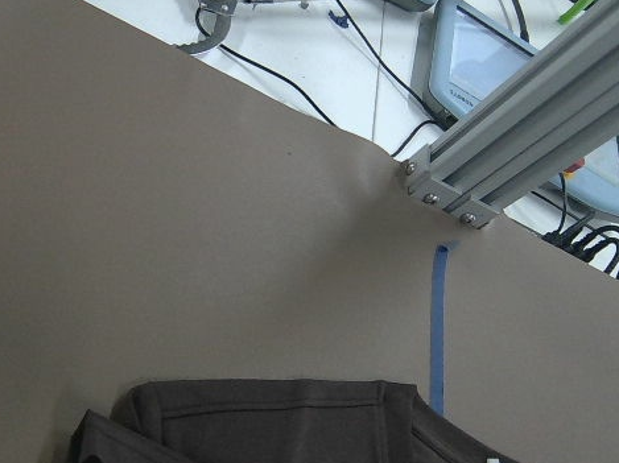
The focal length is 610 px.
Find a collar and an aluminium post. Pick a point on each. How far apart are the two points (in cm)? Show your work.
Collar: at (399, 450), depth ≈ 32.9 cm
Aluminium post: at (511, 132), depth ≈ 36.8 cm
Offset in the image plane ≈ 19.5 cm
Depth offset = 36.8 - 32.9 = 3.9 cm
Distance = √(offset in the image plane² + depth offset²) = √(19.5² + 3.9²) = 19.9 cm
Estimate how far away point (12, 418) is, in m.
0.255
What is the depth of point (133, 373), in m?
0.286
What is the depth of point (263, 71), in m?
0.588
